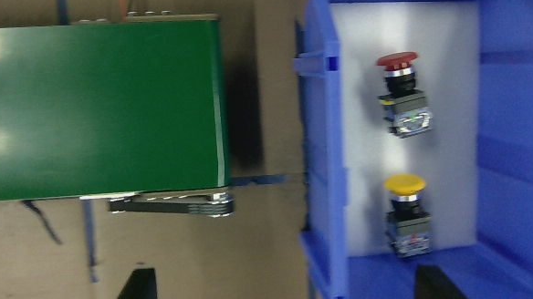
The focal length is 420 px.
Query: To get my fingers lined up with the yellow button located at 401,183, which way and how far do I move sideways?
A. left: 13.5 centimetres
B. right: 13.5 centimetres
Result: B
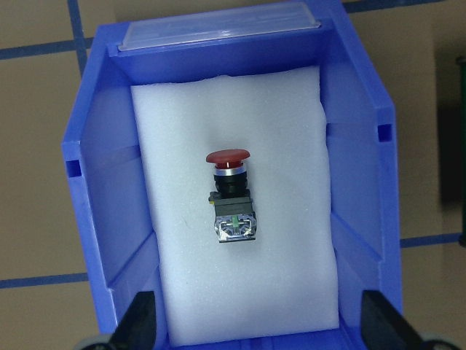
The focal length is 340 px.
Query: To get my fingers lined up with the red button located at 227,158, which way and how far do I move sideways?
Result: left: 2.0 centimetres
